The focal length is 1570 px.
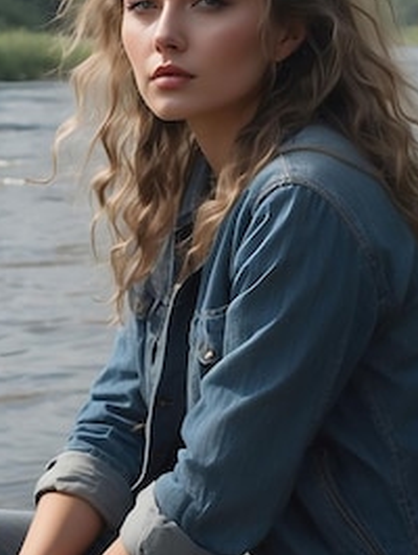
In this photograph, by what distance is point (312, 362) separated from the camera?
2.10 meters

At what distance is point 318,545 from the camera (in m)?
2.17

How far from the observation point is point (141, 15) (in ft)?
8.14

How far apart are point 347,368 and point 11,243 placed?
8059mm

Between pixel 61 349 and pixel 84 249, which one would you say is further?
pixel 84 249

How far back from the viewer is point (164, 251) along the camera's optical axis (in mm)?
2535

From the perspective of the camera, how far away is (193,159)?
2.66 meters

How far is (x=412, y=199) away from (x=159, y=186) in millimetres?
529

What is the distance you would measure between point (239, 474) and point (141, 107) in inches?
33.3

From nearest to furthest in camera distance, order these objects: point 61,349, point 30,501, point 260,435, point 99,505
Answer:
point 260,435 < point 99,505 < point 30,501 < point 61,349

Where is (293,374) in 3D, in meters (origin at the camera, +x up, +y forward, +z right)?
(-0.13, 2.09, 0.11)

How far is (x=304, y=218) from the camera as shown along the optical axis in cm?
214

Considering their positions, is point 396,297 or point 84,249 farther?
point 84,249

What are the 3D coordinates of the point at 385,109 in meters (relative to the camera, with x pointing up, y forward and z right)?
(0.26, 2.40, 0.27)

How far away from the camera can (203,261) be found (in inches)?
93.2

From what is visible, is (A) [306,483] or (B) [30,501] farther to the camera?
(B) [30,501]

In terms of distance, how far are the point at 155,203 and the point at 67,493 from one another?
0.52m

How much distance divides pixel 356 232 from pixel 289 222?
94 millimetres

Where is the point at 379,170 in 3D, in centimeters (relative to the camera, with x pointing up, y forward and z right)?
(16, 231, 25)

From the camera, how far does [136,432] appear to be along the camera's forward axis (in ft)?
8.51

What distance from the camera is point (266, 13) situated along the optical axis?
2398 mm

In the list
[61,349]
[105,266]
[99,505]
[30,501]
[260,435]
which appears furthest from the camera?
[105,266]

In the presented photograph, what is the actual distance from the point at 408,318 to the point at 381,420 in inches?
6.1
